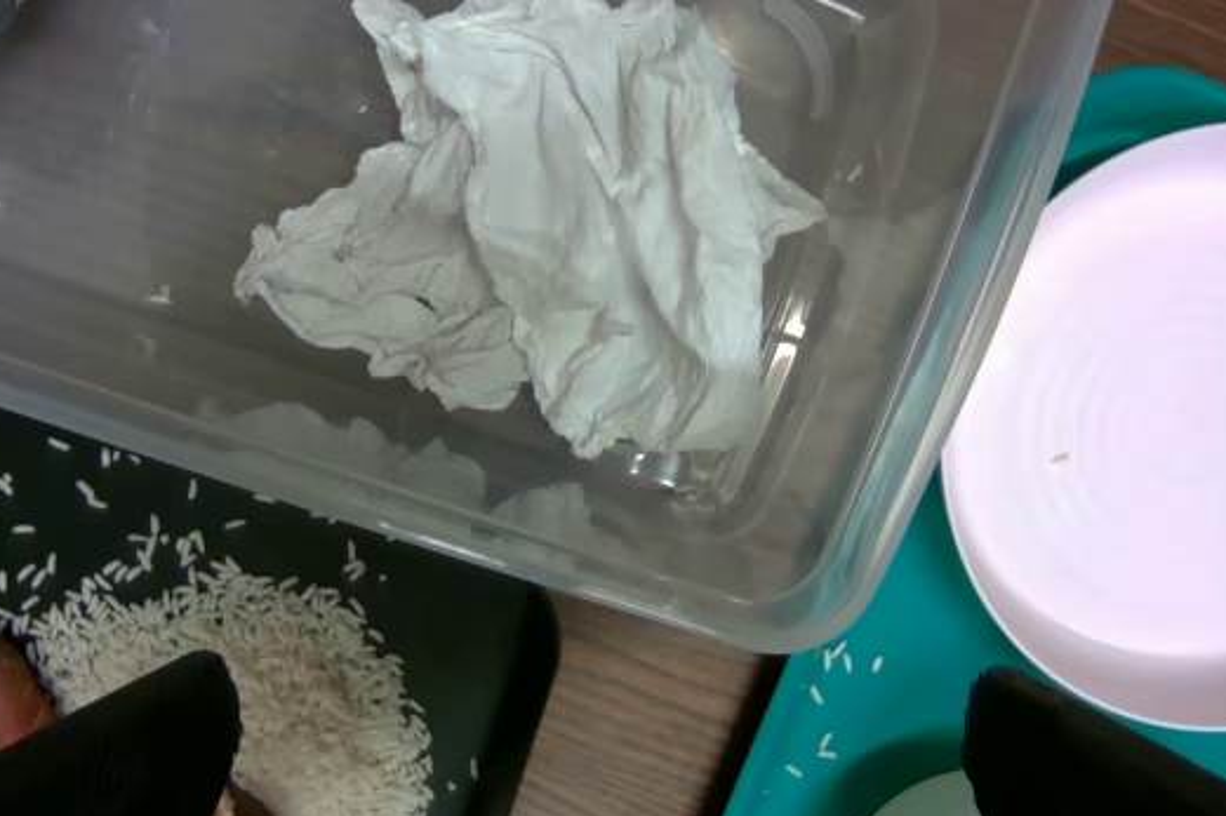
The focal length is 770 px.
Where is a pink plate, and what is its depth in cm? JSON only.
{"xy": [1149, 457], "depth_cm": 25.2}
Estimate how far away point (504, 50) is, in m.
0.207
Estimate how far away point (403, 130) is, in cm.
21.9
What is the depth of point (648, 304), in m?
0.212
